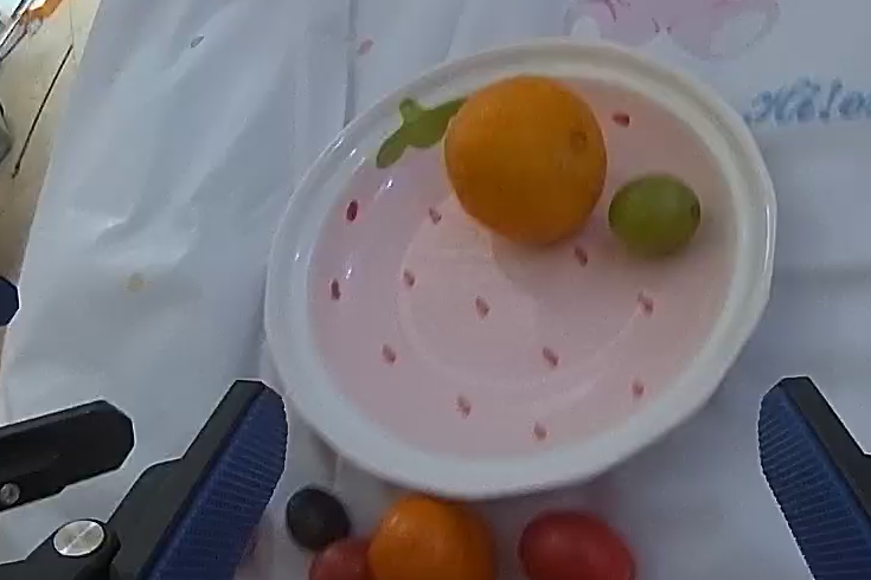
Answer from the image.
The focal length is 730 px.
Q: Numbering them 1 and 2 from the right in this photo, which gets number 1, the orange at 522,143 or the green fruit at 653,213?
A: the green fruit
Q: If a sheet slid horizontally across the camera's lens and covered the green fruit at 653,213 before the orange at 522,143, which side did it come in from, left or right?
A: right
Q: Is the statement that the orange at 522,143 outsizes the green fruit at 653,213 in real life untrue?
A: no
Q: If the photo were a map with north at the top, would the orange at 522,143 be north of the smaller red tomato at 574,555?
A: yes
